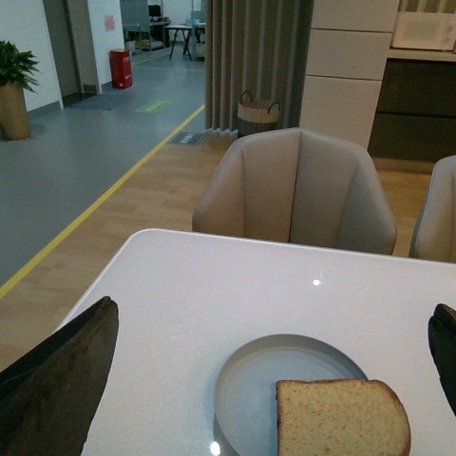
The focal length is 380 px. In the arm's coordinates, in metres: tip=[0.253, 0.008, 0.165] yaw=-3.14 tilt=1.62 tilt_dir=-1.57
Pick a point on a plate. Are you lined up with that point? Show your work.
Plate: pixel (268, 360)
Spot straight below the gripper: below the image
Error right in the image ≈ 0.045 m
Error up in the image ≈ 0.304 m
Image right, in the arm's axes = (cos(yaw), sin(yaw)) = (cos(-3.14), sin(-3.14)) = (-1.000, -0.002)
Image up, in the arm's axes = (-sin(yaw), cos(yaw)) = (0.002, -1.000)
Move = error right × image right + error up × image up = 0.045 × (-1.000, -0.002) + 0.304 × (0.002, -1.000) = (-0.044, -0.304) m
Target = tip + move = (0.253, 0.008) + (-0.044, -0.304) = (0.209, -0.296) m
Length of the move = √((-0.044)² + (-0.304)²) = 0.307 m
Lined up (within 0.02 m)? 0.307 ≥ 0.02, so no
